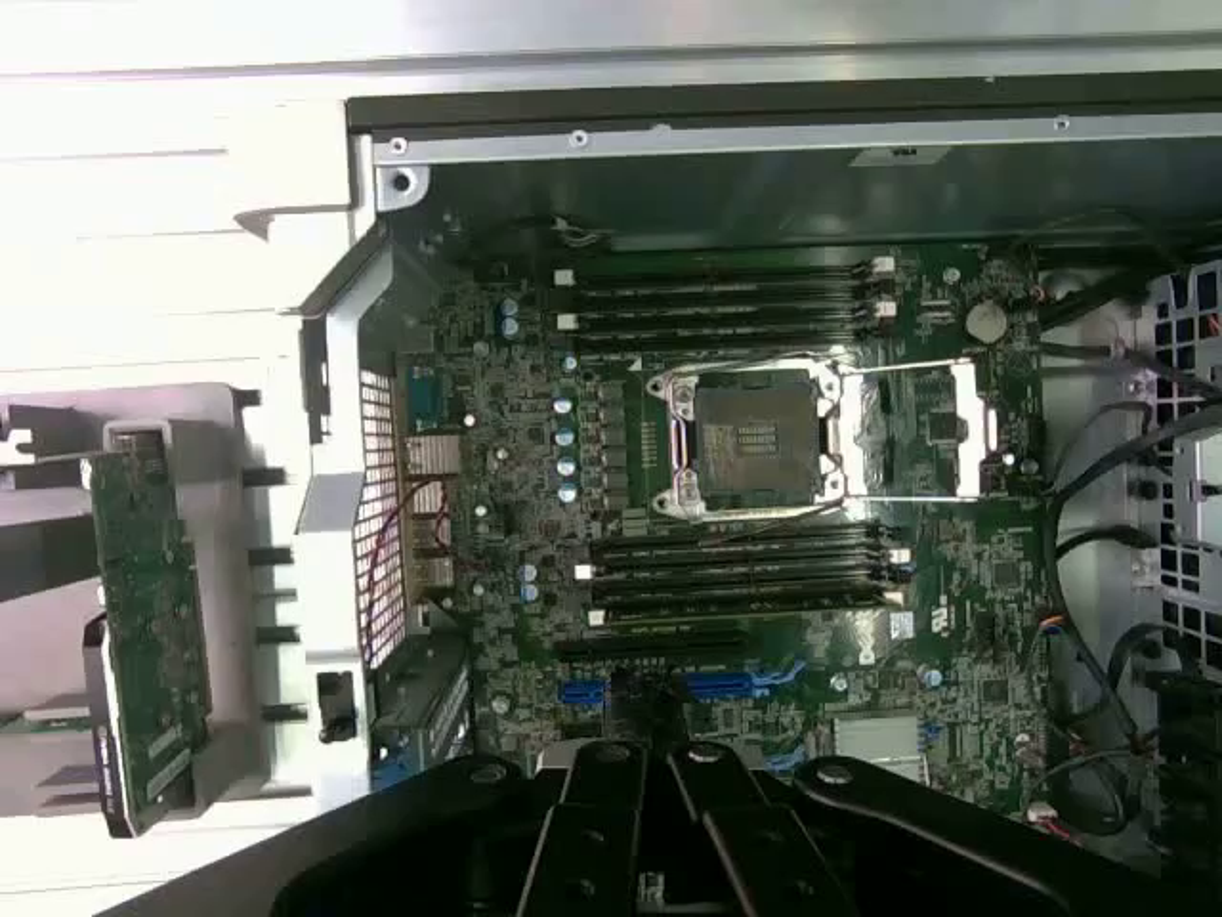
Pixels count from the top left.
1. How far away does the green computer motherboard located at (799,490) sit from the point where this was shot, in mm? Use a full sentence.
The distance from the camera to the green computer motherboard located at (799,490) is 360 millimeters.
